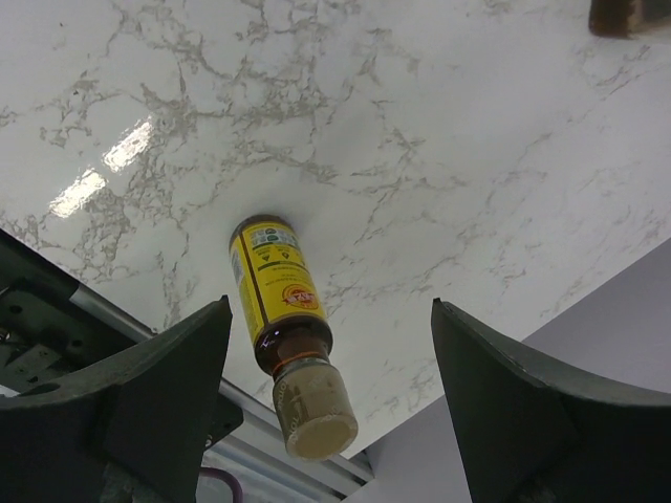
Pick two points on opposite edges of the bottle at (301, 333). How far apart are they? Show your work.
Real size ≈ 3.5 cm
Edges: (253, 348), (328, 326)
Apparent size = √((328 - 253)² + (348 - 326)²) = 78 px
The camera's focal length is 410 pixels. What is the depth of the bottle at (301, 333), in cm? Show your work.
Depth = focal length × real size / apparent size = 410 × 3.5 / 78 = 18.4 cm
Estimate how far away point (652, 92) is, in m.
0.30
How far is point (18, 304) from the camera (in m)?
0.24
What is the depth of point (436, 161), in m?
0.28
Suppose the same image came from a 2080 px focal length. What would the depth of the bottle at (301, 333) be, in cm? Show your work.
Depth = focal length × real size / apparent size = 2080 × 3.5 / 78 = 93.3 cm
